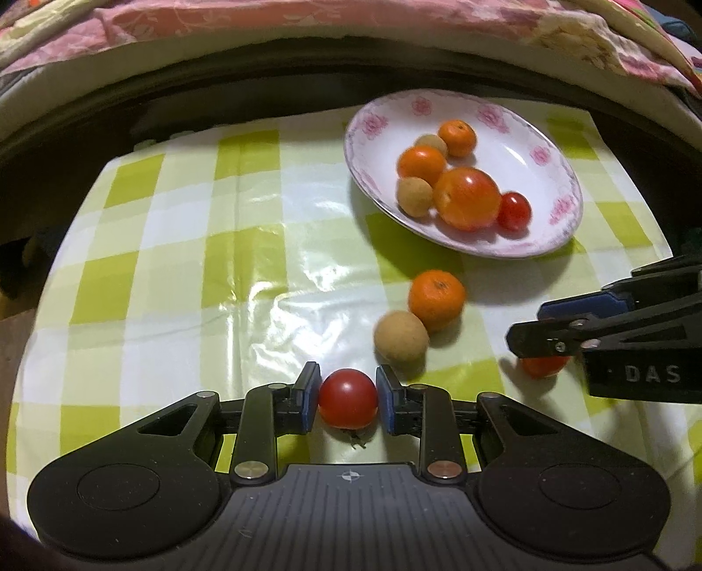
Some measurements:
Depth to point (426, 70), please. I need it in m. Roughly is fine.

0.26 m

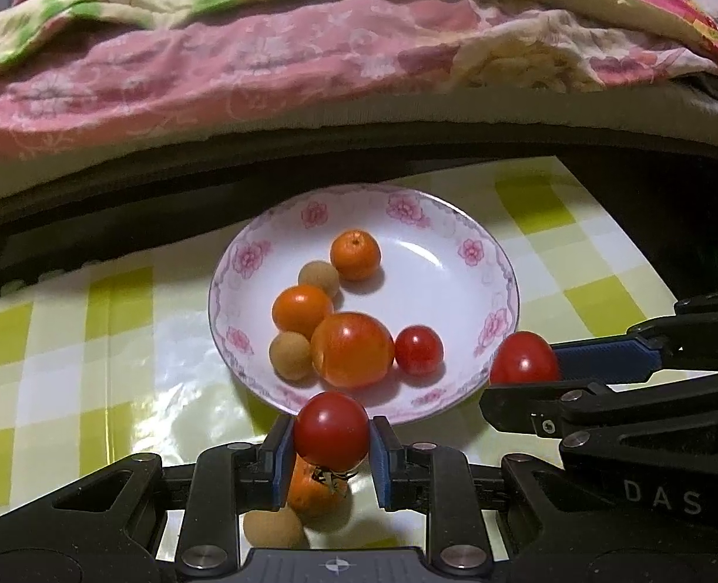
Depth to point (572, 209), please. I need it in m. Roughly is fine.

0.35 m

